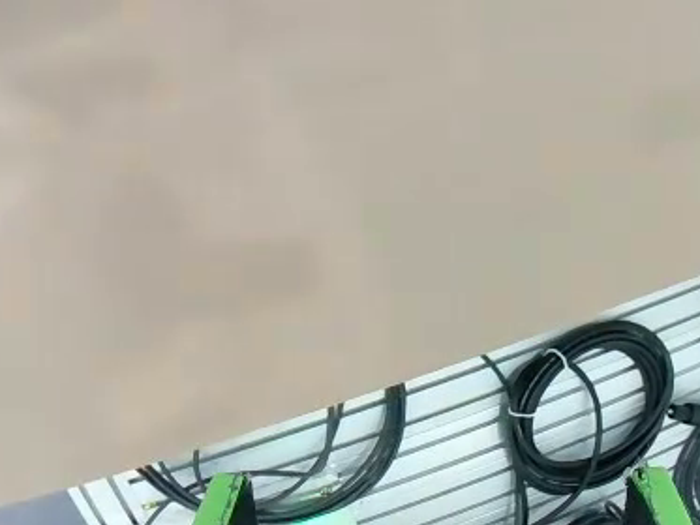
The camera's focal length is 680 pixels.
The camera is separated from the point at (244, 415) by 40.2 cm.
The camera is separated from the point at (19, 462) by 38.7 cm.
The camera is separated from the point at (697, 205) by 41.0 cm.
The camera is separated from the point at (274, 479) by 57.5 cm.
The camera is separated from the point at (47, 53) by 32.4 cm.
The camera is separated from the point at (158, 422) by 39.4 cm.
